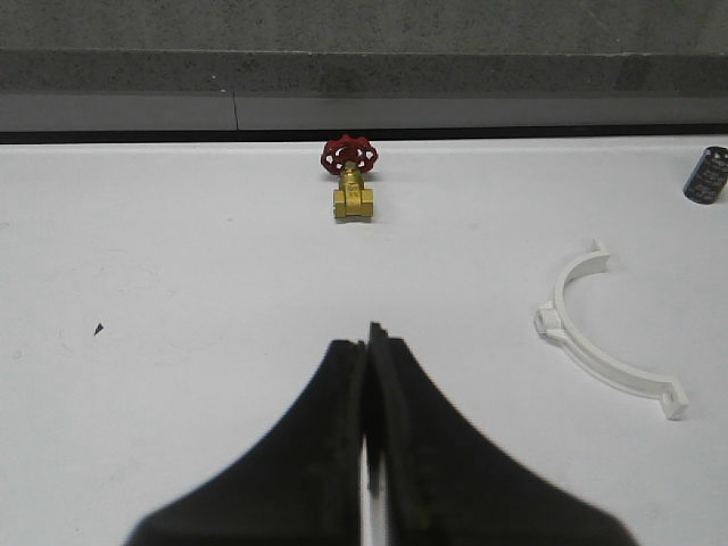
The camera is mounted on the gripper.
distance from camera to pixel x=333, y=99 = 0.540 m
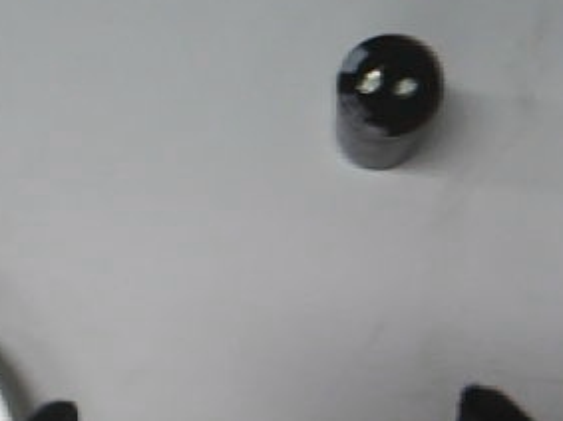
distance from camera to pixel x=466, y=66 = 0.322 m
